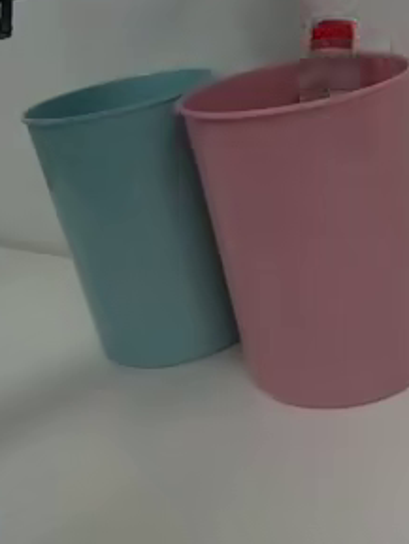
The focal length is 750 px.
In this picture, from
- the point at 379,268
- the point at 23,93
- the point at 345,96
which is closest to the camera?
the point at 345,96

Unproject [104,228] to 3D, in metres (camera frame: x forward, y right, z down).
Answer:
(0.564, -0.074, -0.032)

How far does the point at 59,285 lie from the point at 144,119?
0.364 m

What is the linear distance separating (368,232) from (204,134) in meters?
0.119

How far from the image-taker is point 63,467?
0.532 m

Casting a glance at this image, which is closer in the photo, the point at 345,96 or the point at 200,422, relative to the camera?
the point at 345,96

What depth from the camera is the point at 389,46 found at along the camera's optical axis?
540mm

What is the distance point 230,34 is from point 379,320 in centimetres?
28.9

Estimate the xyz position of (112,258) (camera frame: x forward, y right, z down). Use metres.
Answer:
(0.578, -0.070, -0.010)

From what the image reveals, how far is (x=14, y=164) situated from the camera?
0.931 meters

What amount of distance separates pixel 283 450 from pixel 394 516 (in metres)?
0.099

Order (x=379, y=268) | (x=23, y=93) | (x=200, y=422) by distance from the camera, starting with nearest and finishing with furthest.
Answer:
(x=379, y=268) < (x=200, y=422) < (x=23, y=93)

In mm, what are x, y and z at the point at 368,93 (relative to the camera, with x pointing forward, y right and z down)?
(417, 94, -102)

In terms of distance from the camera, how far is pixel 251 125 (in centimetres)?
43.0

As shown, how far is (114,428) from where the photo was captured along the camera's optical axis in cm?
56.3

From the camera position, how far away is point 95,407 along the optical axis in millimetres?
592

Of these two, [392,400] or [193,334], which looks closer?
[392,400]

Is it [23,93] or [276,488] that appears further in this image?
[23,93]

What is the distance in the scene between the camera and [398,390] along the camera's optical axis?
527 millimetres

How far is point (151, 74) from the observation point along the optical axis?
676 millimetres

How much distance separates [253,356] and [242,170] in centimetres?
16.2

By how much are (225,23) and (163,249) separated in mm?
210

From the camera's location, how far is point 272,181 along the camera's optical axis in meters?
0.446
